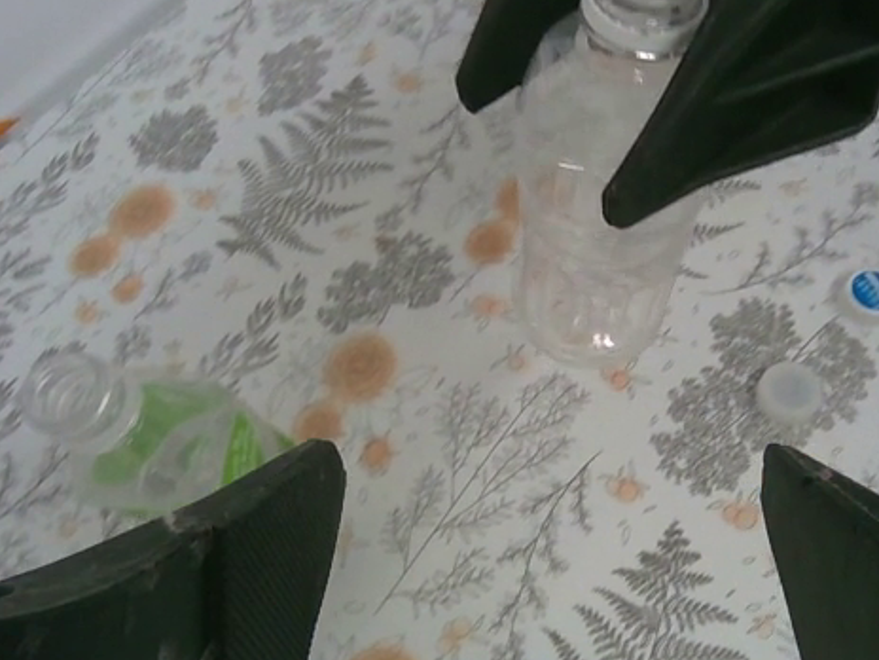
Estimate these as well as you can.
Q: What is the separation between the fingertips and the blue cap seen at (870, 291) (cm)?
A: 31.2 cm
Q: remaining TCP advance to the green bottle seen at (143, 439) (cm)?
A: 7.1 cm
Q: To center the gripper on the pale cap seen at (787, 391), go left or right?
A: Right
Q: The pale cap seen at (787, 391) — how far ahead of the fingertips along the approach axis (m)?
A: 0.157 m
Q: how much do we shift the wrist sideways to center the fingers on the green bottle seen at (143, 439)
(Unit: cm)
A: 15.0 cm to the left
